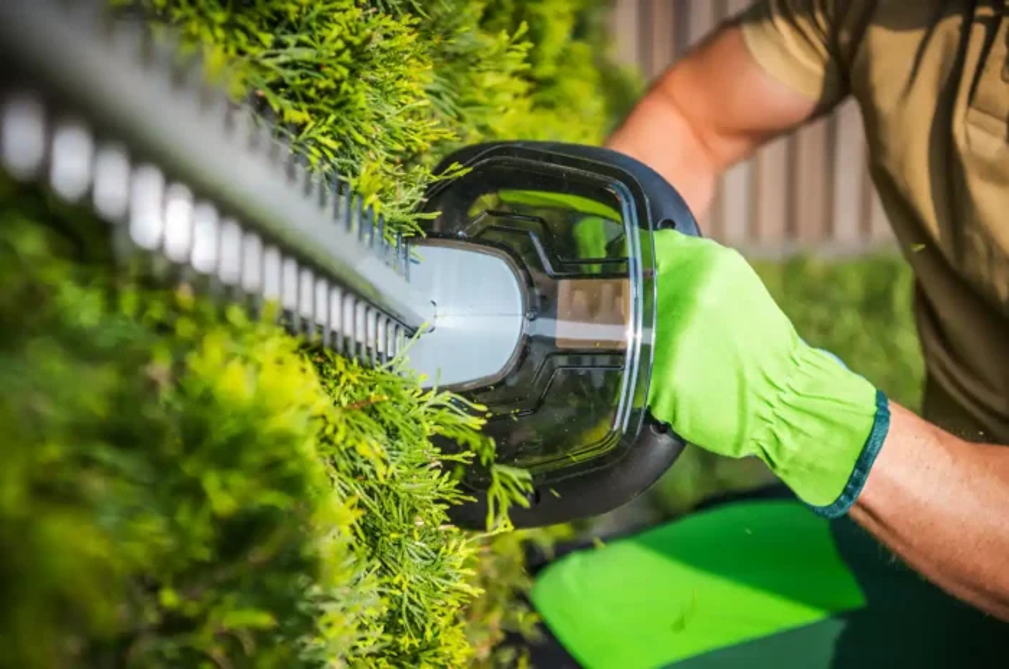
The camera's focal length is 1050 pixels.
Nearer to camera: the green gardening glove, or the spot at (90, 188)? spot at (90, 188)
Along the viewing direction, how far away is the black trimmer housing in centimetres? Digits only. 52.9
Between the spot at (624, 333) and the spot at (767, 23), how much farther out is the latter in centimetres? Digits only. 22.6
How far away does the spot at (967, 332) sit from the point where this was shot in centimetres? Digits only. 67.3
